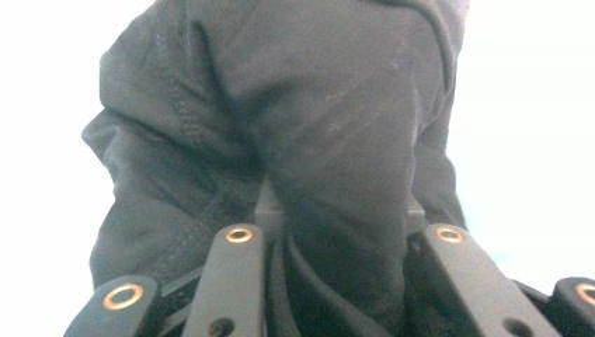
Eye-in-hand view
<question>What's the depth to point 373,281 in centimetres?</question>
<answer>Approx. 7.2 cm</answer>
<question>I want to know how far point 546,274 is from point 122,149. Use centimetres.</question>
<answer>Approx. 20.2 cm</answer>
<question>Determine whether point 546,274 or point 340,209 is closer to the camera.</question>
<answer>Point 340,209</answer>
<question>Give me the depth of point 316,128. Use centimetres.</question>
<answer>Approx. 7.2 cm</answer>
